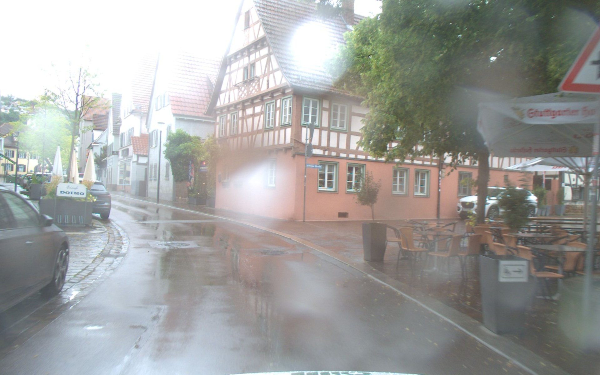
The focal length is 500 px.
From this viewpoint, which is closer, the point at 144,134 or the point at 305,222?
the point at 305,222

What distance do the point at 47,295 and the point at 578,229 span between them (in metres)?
9.67

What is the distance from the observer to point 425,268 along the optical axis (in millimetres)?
9492

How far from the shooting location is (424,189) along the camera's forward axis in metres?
25.7

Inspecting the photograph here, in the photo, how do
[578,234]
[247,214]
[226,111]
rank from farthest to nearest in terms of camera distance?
[226,111] → [247,214] → [578,234]

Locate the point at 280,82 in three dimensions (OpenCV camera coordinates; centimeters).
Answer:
(-108, -428, 2236)

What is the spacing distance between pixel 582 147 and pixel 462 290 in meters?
4.19

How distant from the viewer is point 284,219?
21865mm

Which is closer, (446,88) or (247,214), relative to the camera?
(446,88)

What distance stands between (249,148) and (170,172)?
43.0ft

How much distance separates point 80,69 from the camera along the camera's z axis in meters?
16.3

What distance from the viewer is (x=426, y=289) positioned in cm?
757

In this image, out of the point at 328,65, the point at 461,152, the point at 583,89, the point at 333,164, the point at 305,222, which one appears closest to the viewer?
the point at 583,89

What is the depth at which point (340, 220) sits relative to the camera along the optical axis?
21.7 metres

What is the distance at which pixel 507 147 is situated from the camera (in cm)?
1017

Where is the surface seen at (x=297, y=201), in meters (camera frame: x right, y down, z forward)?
(-0.29, 0.69, 21.33)

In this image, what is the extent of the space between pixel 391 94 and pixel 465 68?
1516 millimetres

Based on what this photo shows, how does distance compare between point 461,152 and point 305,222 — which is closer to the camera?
point 461,152

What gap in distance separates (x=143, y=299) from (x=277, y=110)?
16.6 metres

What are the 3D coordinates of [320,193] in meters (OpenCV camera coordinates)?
(0.69, 0.36, 21.85)

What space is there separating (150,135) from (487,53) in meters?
36.6

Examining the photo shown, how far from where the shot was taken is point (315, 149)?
21916mm

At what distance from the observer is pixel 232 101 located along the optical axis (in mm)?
26632
